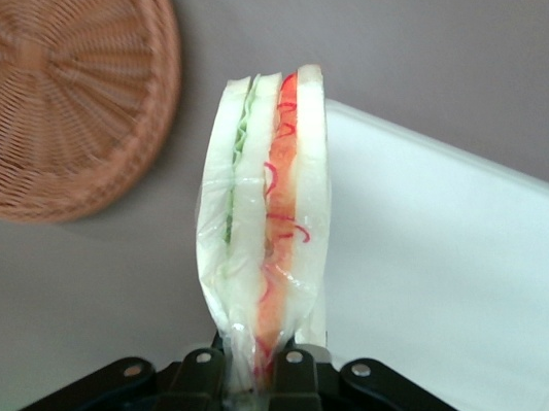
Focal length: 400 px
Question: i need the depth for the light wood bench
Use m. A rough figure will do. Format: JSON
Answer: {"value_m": null}

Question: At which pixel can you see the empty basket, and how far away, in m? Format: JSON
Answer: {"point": [52, 69], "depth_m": 0.37}

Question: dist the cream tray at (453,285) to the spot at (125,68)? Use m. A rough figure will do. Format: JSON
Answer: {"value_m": 0.38}

